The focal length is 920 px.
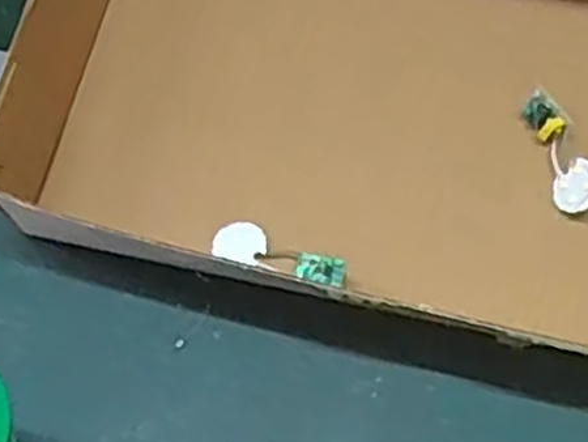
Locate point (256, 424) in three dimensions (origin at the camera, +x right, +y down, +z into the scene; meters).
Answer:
(-0.015, 0.083, 0.380)

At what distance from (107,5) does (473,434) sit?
273 millimetres

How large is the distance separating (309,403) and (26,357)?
12.2cm

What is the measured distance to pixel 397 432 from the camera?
1.245 ft

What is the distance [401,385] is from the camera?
15.44 inches

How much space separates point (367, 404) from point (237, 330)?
2.54 inches

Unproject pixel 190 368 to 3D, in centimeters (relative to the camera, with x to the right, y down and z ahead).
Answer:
(-4.4, 6.2, 39.2)

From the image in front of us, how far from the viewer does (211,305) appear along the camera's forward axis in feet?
1.335

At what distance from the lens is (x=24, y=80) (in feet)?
1.317

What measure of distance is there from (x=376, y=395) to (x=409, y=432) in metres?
0.020

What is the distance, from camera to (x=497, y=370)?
389 mm

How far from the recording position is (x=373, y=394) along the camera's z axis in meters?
0.389

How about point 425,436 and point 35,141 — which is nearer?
point 425,436

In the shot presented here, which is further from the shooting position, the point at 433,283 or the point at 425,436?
the point at 433,283

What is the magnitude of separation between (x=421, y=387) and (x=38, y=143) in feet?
0.669

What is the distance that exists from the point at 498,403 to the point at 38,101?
24.1 centimetres

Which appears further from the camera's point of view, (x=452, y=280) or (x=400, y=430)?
(x=452, y=280)

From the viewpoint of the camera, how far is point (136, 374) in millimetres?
390

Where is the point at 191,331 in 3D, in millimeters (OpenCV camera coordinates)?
(-44, 48, 400)

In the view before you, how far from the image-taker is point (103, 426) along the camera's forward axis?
37.5cm

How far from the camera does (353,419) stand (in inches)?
15.06
